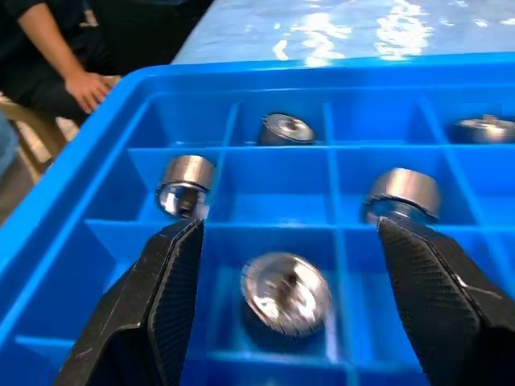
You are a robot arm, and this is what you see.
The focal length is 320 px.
| the roller at (286, 291) aperture needed | 3 cm |
| the roller at (286, 291) depth value | 12 cm |
